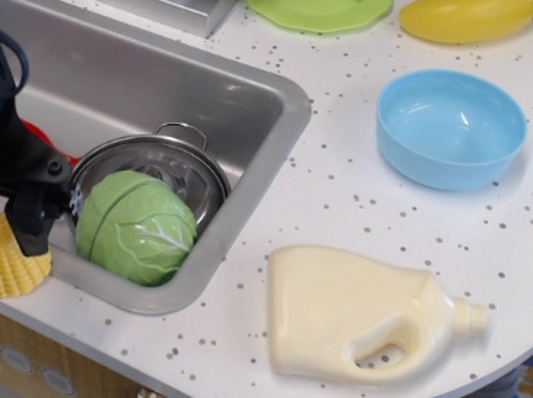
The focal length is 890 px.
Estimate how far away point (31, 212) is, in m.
0.351
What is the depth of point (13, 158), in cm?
34.6
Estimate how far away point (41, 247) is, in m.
0.381
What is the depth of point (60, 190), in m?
0.351
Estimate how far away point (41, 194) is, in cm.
35.2
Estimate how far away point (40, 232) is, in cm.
36.5
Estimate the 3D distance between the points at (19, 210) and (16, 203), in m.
0.003
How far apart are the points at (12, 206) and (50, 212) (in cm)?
1.8
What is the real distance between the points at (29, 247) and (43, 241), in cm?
1.3
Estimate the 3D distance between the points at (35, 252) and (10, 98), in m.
0.073
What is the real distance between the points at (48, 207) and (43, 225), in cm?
0.8
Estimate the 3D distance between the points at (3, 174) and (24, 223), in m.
0.028
